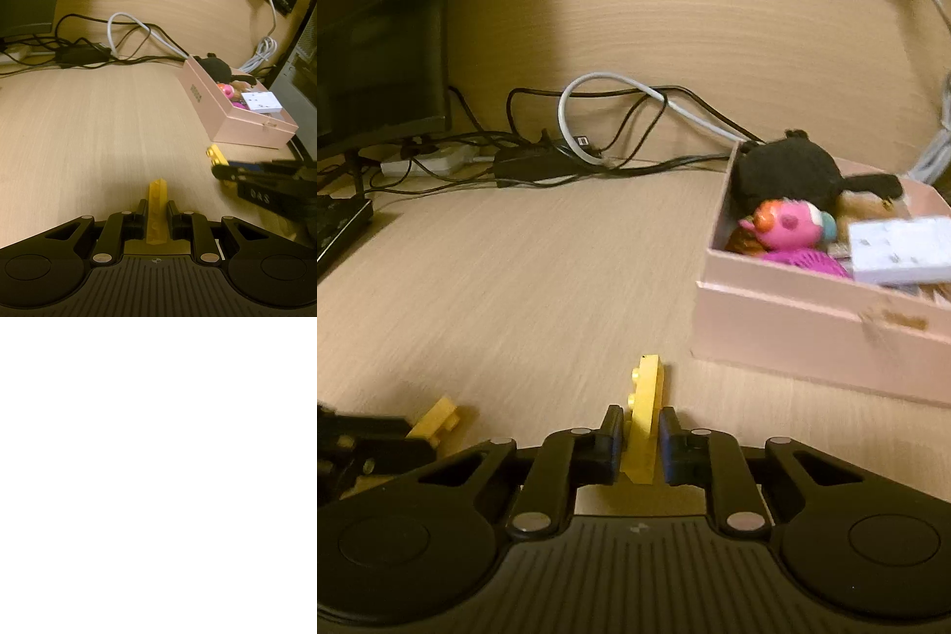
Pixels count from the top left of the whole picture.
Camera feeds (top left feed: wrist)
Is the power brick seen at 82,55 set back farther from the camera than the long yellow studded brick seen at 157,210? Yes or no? Yes
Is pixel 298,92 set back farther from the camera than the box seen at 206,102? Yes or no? Yes
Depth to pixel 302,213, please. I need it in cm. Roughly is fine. Around 10 centimeters.
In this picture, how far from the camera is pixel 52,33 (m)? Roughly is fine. It's roughly 0.30 meters from the lens.
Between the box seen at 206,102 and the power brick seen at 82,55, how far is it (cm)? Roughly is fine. Roughly 26 centimeters in a straight line.
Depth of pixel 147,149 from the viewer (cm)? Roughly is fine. Around 23 centimeters.
